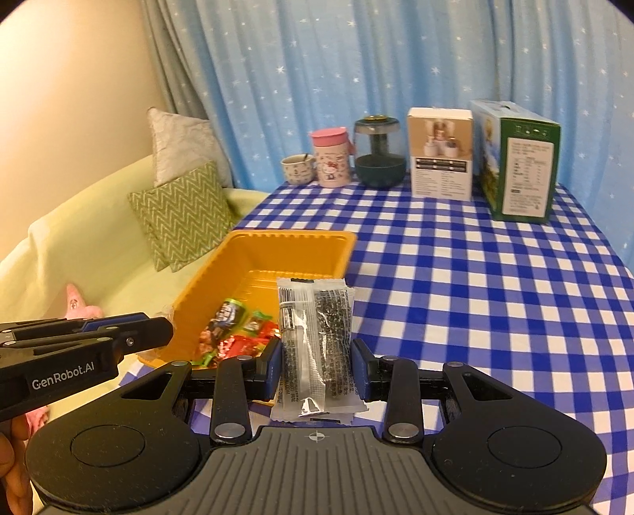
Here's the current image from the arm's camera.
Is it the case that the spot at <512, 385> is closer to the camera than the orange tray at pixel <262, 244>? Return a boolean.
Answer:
true
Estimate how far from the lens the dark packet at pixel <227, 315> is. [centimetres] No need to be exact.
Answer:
41
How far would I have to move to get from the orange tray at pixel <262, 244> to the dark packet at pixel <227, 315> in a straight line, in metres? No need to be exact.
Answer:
0.13
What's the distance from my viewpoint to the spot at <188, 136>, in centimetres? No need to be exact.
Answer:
121
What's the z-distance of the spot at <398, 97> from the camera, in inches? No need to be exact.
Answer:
30
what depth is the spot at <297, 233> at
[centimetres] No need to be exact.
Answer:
45
